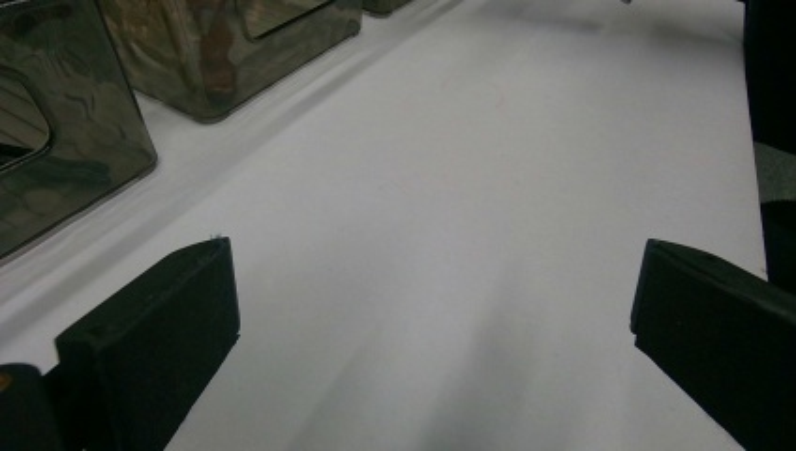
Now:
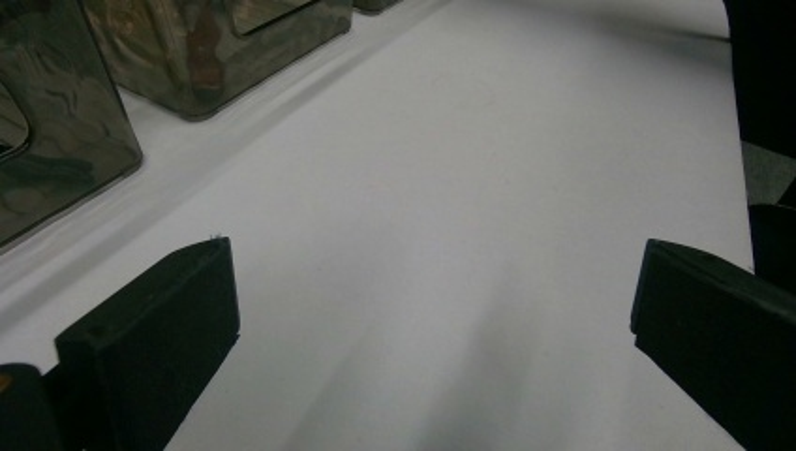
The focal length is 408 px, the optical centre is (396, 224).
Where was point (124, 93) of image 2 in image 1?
[140, 96]
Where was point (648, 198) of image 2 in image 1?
[659, 199]
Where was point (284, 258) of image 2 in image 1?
[296, 258]
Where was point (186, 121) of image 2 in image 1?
[199, 123]
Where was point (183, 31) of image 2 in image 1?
[197, 35]
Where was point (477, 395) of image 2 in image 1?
[488, 395]
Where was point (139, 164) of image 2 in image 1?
[154, 166]
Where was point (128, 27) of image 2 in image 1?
[143, 31]
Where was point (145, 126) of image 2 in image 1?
[159, 129]
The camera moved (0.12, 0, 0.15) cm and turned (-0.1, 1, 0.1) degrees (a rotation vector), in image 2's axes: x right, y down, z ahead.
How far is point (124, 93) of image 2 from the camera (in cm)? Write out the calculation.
Match in image 1: (140, 96)
Lens distortion: small
Corrected for the turn = (140, 96) rotated by (0.1, -1, -0.1) degrees = (130, 94)
Parallax in x = 130 - 124 = 6 px, too small to triangulate
Depth ≈ 21.6 cm
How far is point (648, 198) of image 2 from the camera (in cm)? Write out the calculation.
Match in image 1: (659, 199)
Lens distortion: small
Corrected for the turn = (659, 199) rotated by (0.1, -1, -0.1) degrees = (649, 198)
Parallax in x = 649 - 648 = 1 px, too small to triangulate
Depth ≈ 20.7 cm
